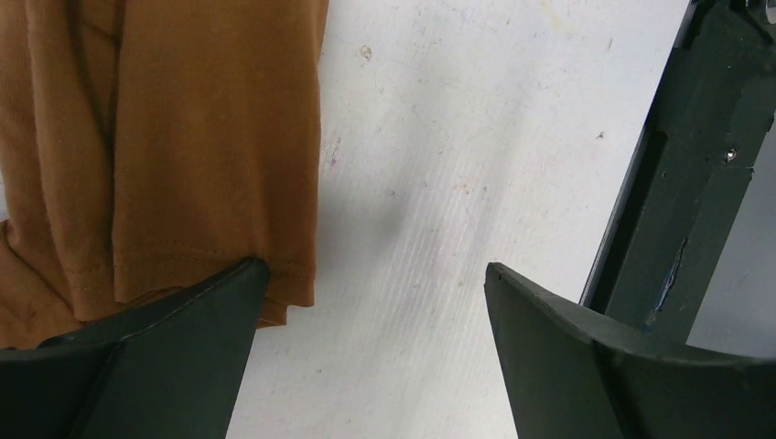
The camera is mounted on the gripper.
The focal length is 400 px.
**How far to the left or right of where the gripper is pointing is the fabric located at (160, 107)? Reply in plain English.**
Roughly 64 mm to the left.

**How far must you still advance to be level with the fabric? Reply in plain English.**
Around 21 mm forward.

